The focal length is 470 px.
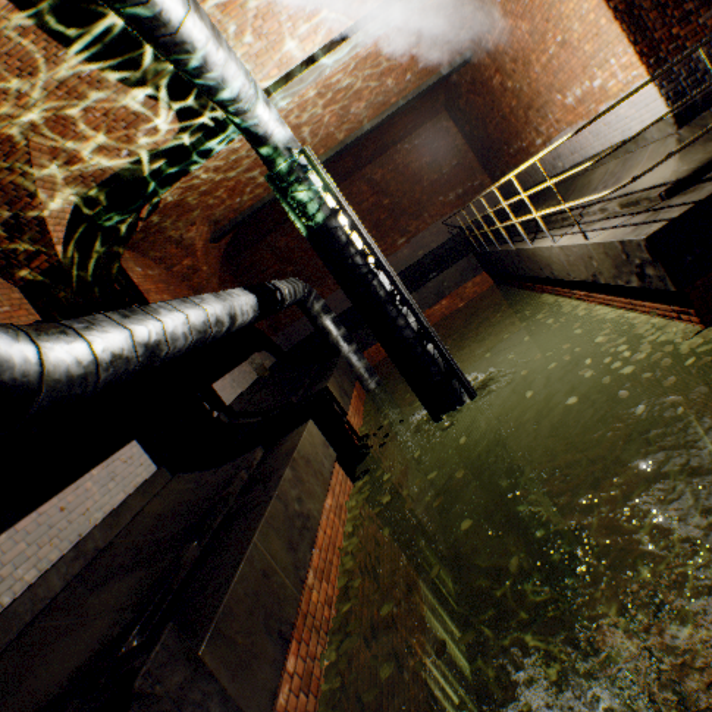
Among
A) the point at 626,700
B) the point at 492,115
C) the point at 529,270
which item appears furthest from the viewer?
the point at 492,115

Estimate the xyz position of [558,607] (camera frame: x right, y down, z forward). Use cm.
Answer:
(337, 410, 797)

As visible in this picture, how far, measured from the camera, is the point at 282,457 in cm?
628

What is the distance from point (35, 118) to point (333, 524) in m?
5.75

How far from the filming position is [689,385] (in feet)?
19.9

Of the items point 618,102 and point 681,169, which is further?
point 681,169

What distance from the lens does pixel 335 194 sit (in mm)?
6711

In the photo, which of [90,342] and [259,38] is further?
[259,38]

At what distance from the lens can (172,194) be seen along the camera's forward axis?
29.9 ft

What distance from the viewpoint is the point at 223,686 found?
10.2ft

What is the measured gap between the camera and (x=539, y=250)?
7991mm

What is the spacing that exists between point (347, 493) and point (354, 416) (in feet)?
9.78

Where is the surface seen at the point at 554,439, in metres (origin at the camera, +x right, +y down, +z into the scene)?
(5.18, 2.13, 12.14)

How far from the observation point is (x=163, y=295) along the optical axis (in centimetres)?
1087

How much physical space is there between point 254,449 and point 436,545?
14.9 ft

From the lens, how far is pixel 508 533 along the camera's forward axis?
1015cm

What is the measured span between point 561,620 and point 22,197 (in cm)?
987

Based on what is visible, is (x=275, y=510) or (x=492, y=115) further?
(x=492, y=115)

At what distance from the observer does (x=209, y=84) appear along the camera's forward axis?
515cm

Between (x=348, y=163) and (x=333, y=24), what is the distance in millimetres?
9103

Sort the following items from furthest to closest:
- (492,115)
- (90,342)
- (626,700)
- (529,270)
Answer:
(492,115)
(529,270)
(626,700)
(90,342)

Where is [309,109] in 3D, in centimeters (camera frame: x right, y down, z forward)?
(-95, -510, 932)

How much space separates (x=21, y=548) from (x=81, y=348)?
322cm
